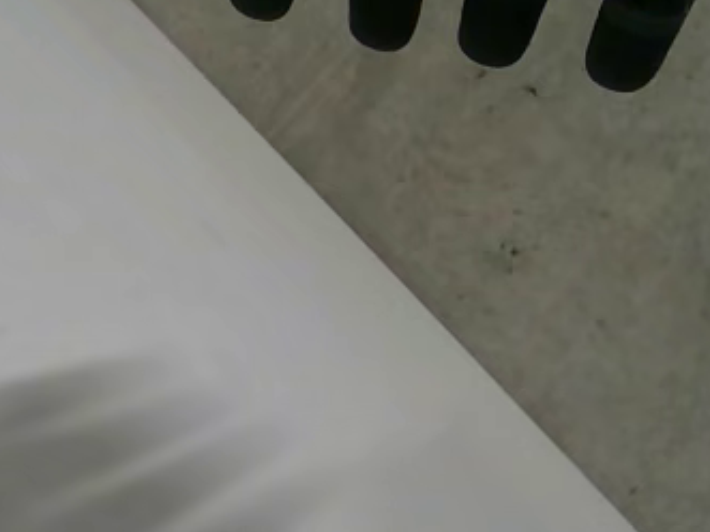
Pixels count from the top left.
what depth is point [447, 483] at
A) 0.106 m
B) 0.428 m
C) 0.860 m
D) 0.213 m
B
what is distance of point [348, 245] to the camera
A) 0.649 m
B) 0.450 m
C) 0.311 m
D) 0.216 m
A
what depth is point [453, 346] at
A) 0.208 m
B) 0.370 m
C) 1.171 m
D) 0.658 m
D
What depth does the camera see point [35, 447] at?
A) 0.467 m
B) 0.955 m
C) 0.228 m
C
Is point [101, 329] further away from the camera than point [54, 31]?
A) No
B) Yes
A
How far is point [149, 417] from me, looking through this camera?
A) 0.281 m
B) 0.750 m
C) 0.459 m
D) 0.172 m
A
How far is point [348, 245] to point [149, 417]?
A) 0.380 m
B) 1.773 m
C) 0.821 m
A
